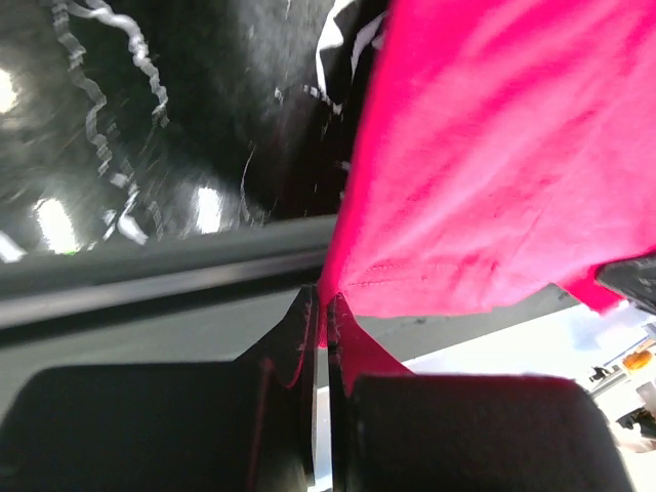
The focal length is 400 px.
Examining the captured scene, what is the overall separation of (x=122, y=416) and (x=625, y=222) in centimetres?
24.0

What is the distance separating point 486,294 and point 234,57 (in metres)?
0.159

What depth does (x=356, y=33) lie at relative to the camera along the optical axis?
108 mm

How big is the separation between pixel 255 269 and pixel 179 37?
0.305ft

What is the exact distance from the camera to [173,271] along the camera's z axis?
147 mm

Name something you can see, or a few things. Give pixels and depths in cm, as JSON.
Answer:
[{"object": "red cloth", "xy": [492, 164], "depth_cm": 15.0}]

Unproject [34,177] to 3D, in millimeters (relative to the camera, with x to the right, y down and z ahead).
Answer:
(-77, -19, 102)

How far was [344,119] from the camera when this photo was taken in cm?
12.8

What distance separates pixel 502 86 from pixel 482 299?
0.107 m

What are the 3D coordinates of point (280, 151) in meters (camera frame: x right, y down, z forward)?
(-0.016, -0.031, 0.127)

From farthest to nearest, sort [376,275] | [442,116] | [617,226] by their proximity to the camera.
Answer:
[617,226] → [376,275] → [442,116]

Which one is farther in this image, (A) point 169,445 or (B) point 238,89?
(B) point 238,89

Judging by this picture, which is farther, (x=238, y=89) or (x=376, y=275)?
(x=376, y=275)

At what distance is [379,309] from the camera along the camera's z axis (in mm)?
176

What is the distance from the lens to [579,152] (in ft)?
0.538

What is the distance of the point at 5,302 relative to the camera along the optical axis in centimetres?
12.7

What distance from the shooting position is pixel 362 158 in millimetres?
130

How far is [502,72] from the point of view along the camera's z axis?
129 mm
